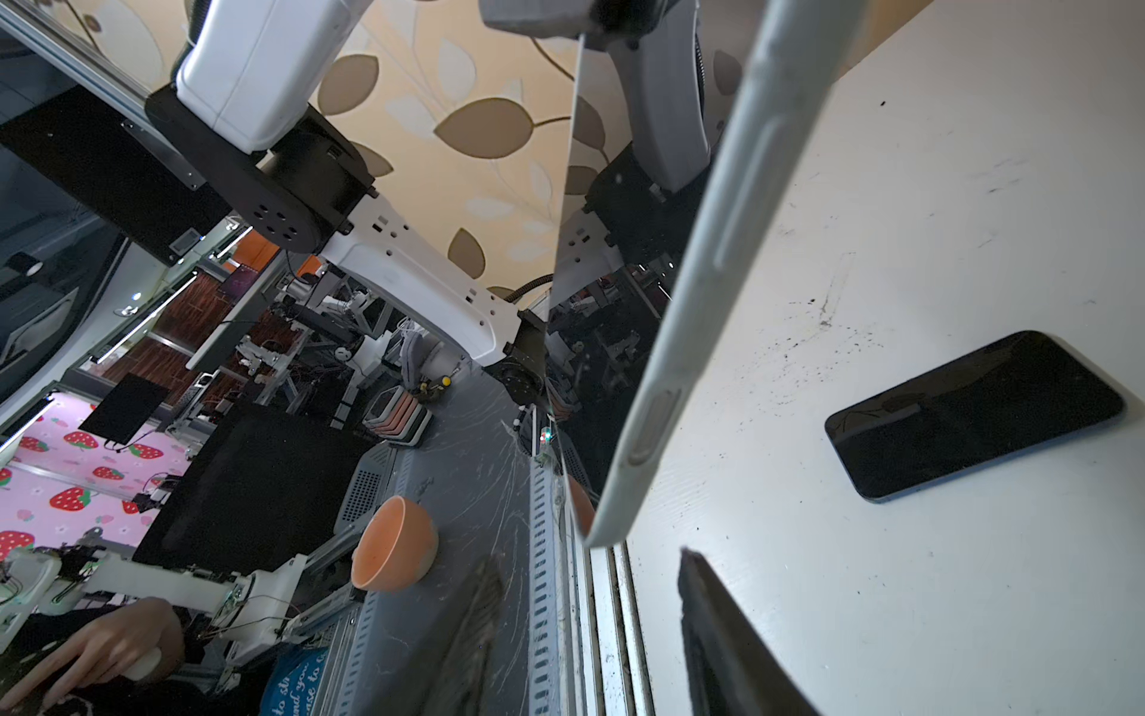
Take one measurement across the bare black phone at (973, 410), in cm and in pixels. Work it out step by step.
True size ≈ 7.0 cm
Edges: (954, 360), (993, 462)
Size in the image = √((993 − 954)² + (462 − 360)²) = 109 px
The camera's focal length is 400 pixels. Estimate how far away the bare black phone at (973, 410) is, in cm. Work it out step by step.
Depth = focal length × true size / size in the image = 400 × 7.0 / 109 = 25.7 cm
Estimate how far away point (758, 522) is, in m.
0.329
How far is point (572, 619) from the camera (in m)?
0.393
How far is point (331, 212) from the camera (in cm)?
35.6
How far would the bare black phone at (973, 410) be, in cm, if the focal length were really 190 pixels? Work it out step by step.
Depth = focal length × true size / size in the image = 190 × 7.0 / 109 = 12.2 cm
